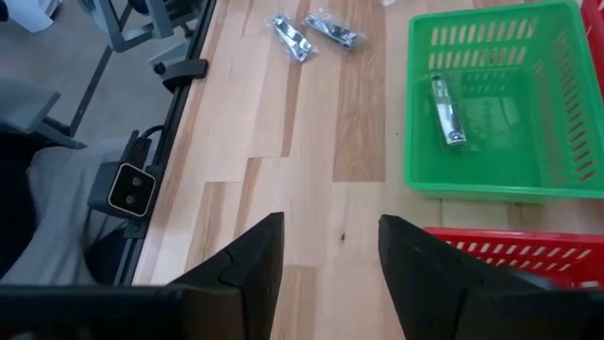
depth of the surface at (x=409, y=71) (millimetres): 233
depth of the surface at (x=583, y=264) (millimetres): 178
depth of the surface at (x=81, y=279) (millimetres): 628
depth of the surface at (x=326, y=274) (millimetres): 245
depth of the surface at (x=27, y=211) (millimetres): 632
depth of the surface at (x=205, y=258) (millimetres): 279
